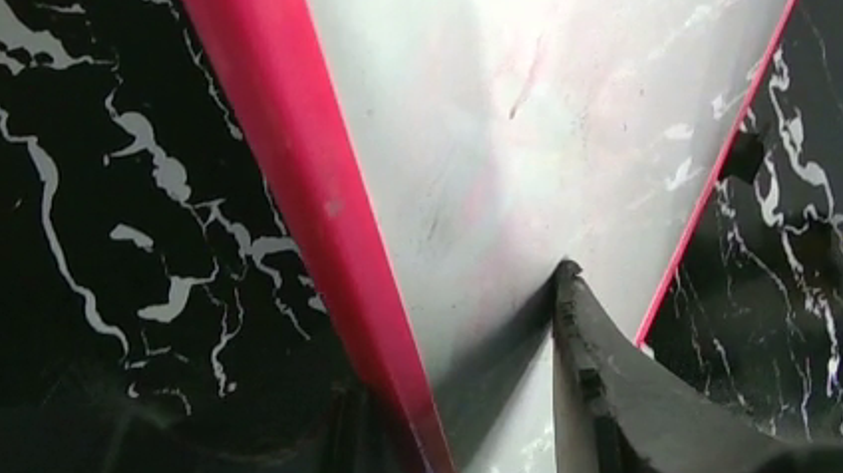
sideways move to the whiteboard at pixel [529, 2]:
right by 0.7 cm
the whiteboard at pixel [529, 2] depth (from camera):
10.7 cm
